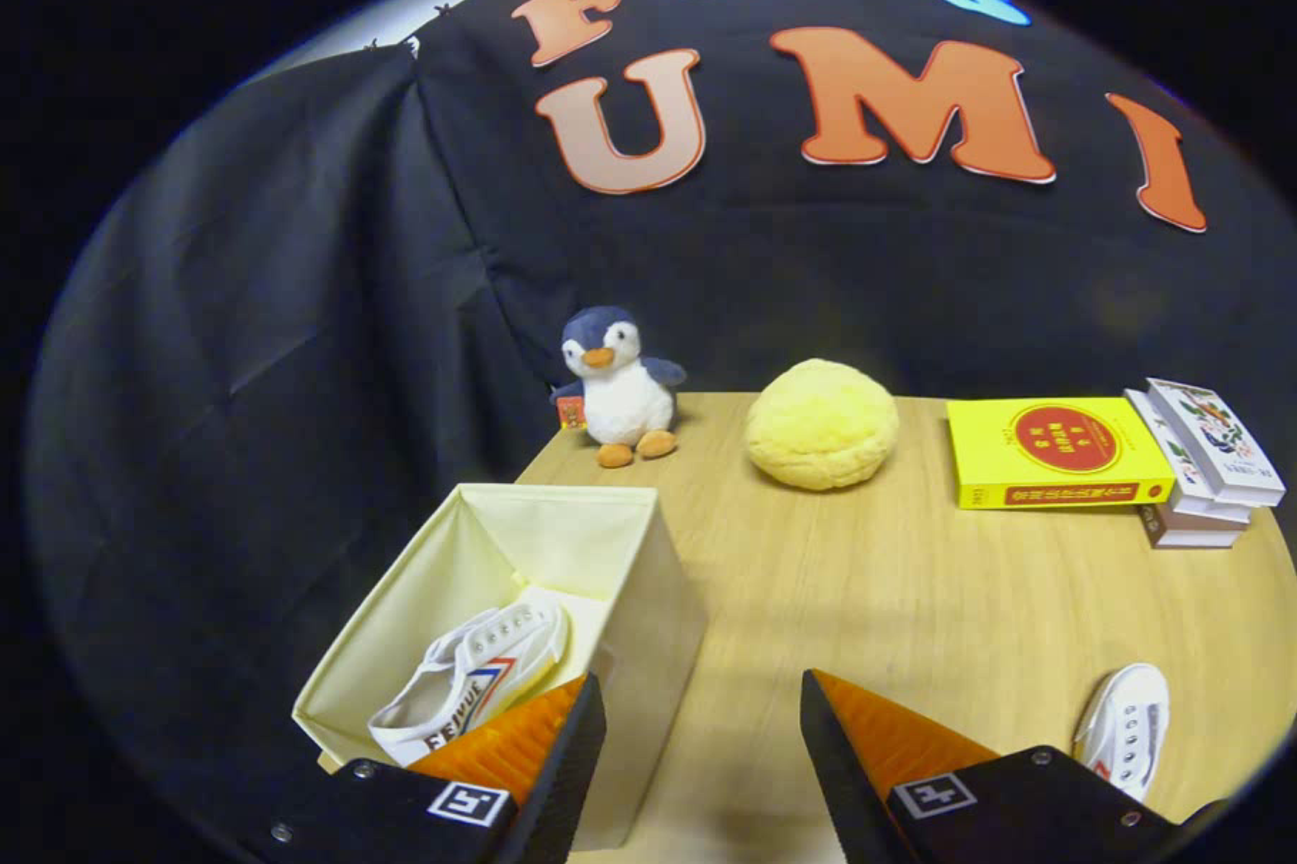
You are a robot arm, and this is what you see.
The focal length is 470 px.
<question>Estimate, in the real 3D scene, the distance from the penguin plush at pixel x=620, y=385 to the yellow book at pixel x=1059, y=452. Give it in m.</question>
<answer>About 0.517 metres.</answer>
<question>How wide does the yellow fluffy ball measure, in m?</question>
<answer>Roughly 0.155 metres.</answer>
<question>Compare the depth of the cream fabric storage box and the yellow book; which is closer to the camera?</question>
<answer>The cream fabric storage box, by the look of it.</answer>
